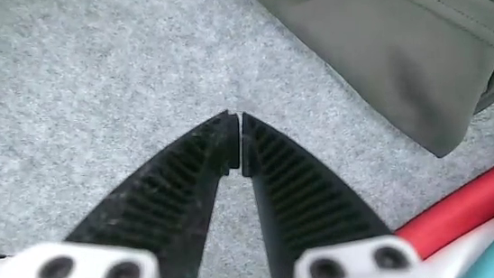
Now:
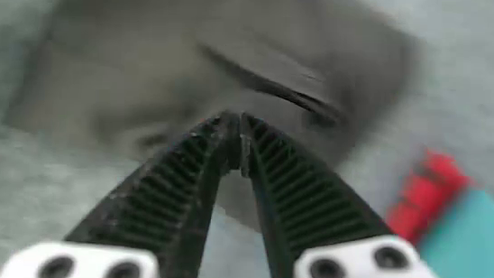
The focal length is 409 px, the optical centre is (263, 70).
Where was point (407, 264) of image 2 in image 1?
on the gripper
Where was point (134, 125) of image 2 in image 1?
[299, 10]
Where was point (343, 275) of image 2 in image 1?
on the gripper
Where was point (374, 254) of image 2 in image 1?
on the gripper
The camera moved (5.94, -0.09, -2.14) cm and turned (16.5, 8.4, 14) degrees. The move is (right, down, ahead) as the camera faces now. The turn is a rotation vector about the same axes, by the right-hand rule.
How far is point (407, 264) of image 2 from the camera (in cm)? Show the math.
Same point in image 1: it moves with the camera, so can't triangulate
Estimated depth ≈ 7.5 cm
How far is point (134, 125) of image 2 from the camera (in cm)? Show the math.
Same point in image 1: (299, 10)
Lens distortion: small
Without the rotation = (299, 10) rotated by (-16.5, -8.4, -14) degrees = (238, 128)
Parallax in x = 238 - 134 = 104 px
Pixels from centre = 238 - 263 = -25 px
Depth = (focal length * move right - pixels from centre * move ahead) / parallax = (409 * 5.94 - (-25) * (-2.14)) / 104 = (2429.46 - 53.5) / 104 = 2375.96 / 104 = 22.8 cm
